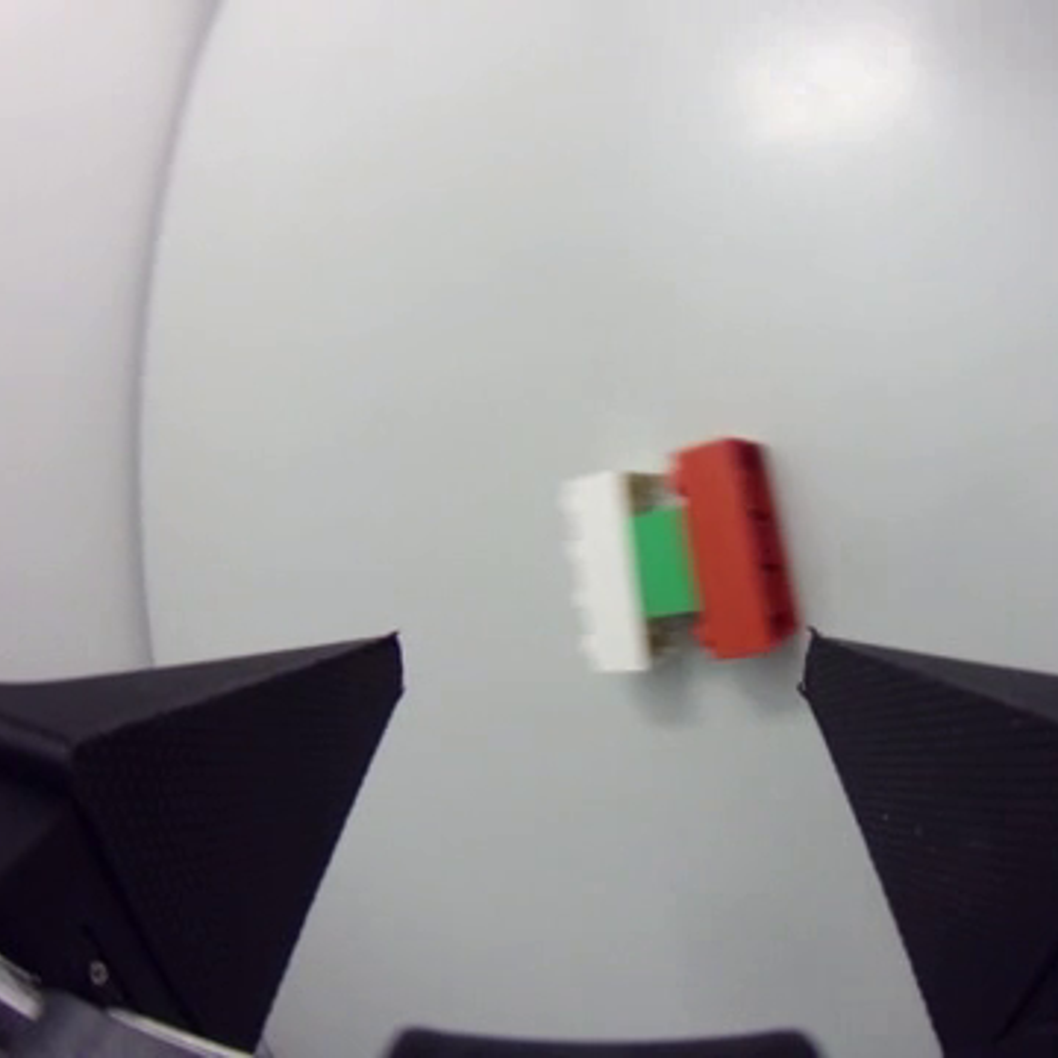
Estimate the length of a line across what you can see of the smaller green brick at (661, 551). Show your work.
True size ≈ 3.3 cm
Edge pixels: (654, 509), (672, 616)
Size in the image = √((672 − 654)² + (616 − 509)²) = 109 px
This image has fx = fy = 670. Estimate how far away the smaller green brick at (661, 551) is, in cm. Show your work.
Distance = focal length × true size / size in the image = 670 × 3.3 / 109 = 20.3 cm
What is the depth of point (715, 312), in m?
0.225
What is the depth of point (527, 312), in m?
0.270
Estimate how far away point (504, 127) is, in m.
0.284
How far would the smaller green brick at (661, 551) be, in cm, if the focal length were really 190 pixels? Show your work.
Distance = focal length × true size / size in the image = 190 × 3.3 / 109 = 5.8 cm
